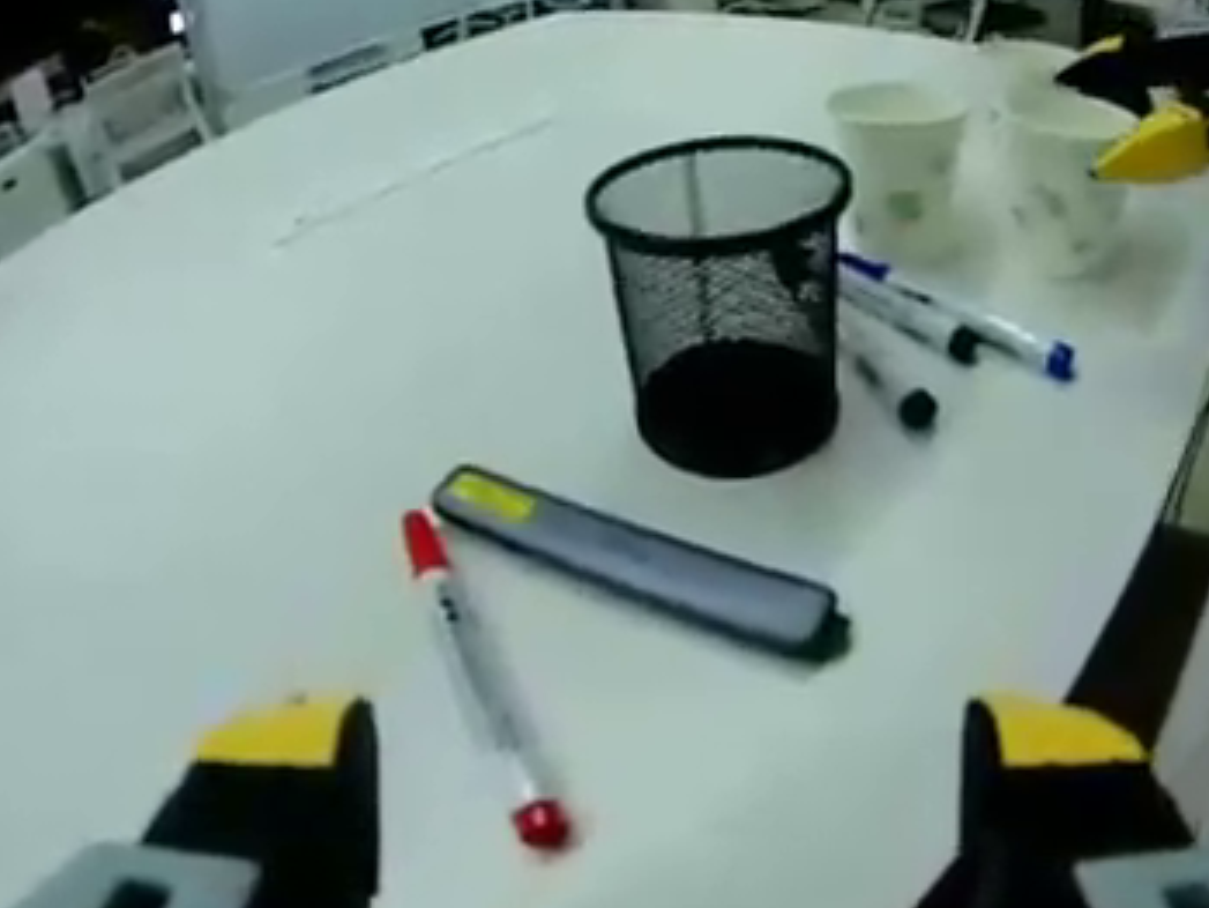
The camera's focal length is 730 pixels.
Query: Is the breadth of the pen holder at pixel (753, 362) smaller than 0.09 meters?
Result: yep
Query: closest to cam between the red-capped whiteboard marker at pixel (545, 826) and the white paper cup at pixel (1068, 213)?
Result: red-capped whiteboard marker
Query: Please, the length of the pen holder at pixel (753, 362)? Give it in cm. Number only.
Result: 12.7
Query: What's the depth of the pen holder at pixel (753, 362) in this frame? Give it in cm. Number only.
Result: 23.3
